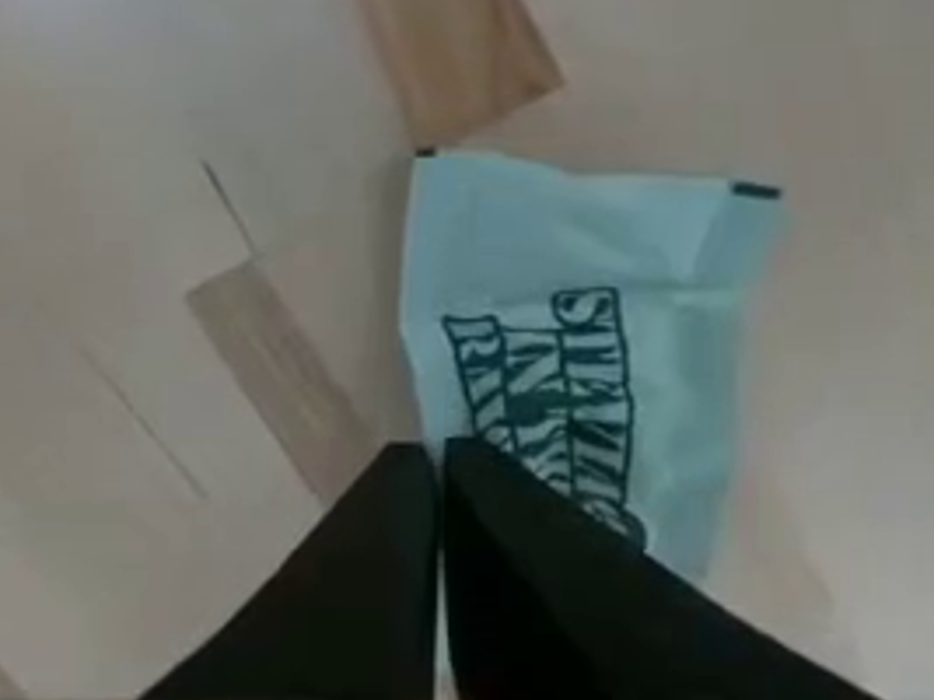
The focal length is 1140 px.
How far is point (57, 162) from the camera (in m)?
0.11
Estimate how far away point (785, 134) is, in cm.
10.2
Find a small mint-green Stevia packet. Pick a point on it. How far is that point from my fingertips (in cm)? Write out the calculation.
Where the fingertips would meet: pixel (449, 496), depth: about 11.0 cm
Small mint-green Stevia packet: pixel (589, 369), depth: about 10.6 cm
Forward = object depth - fingertip depth = 10.6 - 11.0 = -0.4 cm
Right of the fingertips: about 1.3 cm
Down from the fingertips: about -1.2 cm
Straight-line distance = sqrt(forward^2 + right^2 + down^2) = sqrt((-0.4)^2 + 1.3^2 + (-1.2)^2) = 1.8 cm
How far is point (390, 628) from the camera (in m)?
0.07
